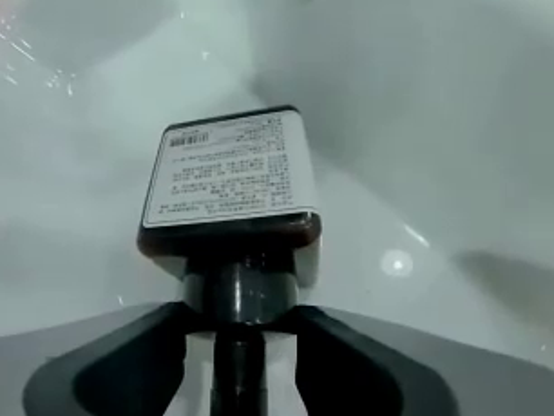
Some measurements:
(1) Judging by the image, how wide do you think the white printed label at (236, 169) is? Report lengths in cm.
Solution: 5.6 cm
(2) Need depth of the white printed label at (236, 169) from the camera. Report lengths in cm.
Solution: 9.5 cm
